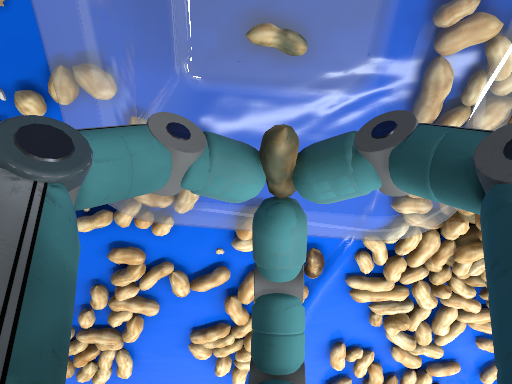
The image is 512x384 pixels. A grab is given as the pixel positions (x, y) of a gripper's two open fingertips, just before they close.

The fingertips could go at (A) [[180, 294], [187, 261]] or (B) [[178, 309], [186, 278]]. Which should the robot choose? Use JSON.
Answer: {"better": "A", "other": "finger_hits_object"}

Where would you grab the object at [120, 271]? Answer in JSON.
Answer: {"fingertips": [[182, 301], [185, 249]]}

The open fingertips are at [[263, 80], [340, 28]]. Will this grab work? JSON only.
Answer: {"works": false, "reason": "slips"}

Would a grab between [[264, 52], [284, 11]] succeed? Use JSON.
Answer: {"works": true}

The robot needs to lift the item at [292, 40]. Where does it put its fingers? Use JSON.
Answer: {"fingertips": [[268, 60], [287, 4]]}

